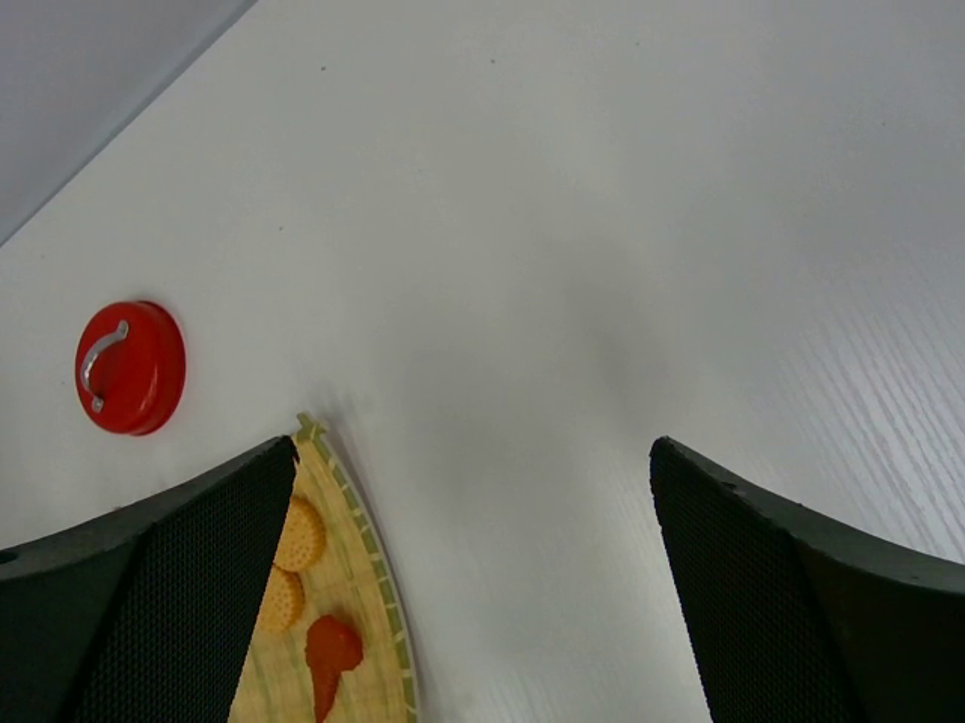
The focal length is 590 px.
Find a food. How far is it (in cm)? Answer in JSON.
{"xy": [299, 550], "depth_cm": 38.1}
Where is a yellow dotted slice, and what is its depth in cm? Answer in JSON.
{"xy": [282, 603], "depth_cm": 39.0}
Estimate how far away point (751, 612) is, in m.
0.095
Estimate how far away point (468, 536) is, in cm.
35.0
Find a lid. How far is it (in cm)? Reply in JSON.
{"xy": [128, 365], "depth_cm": 45.0}
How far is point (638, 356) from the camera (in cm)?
31.4
